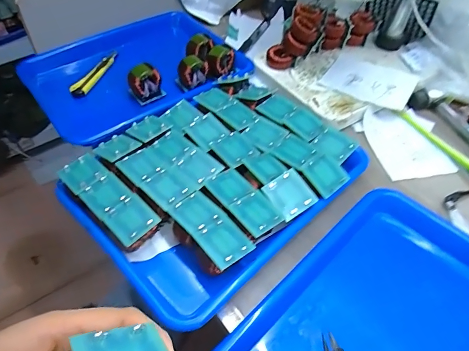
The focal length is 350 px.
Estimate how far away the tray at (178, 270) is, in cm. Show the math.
Edge pixels: (56, 194), (369, 159)
Physical size parallel to the image plane ≈ 38.9 cm
Size in pixels = √((369 − 56)² + (194 − 159)²) = 315 px
Depth = focal length × physical size ÷ size in pixels = 350 × 38.9 ÷ 315 = 43.2 cm
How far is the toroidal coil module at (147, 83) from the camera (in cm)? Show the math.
Edge pixels: (137, 64), (152, 101)
Physical size parallel to the image plane ≈ 6.3 cm
Size in pixels = √((152 − 137)² + (101 − 64)²) = 40 px
Depth = focal length × physical size ÷ size in pixels = 350 × 6.3 ÷ 40 = 55.1 cm
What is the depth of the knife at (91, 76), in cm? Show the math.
Edge pixels: (70, 94), (117, 54)
Physical size parallel to the image plane ≈ 10.6 cm
Size in pixels = √((117 − 70)² + (94 − 54)²) = 62 px
Depth = focal length × physical size ÷ size in pixels = 350 × 10.6 ÷ 62 = 59.8 cm
